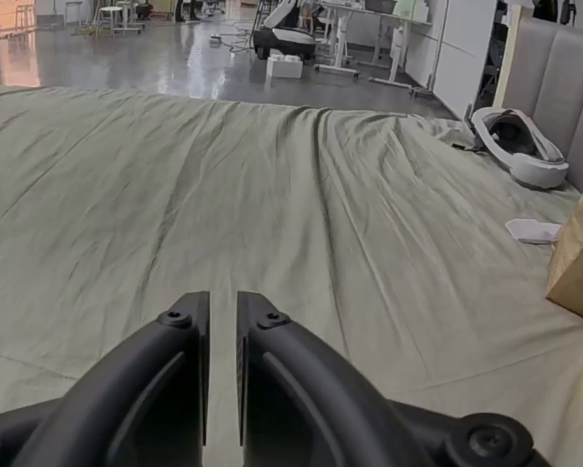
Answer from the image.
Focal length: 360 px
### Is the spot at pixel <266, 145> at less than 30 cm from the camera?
no

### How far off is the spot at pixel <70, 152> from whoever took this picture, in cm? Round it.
Approximately 53 cm.

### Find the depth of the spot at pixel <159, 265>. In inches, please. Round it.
About 15 in from the camera.

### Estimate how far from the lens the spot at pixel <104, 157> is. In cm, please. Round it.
I'd say 54 cm.

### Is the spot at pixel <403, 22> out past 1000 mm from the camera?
yes

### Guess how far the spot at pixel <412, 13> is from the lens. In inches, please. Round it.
It's 120 in away.

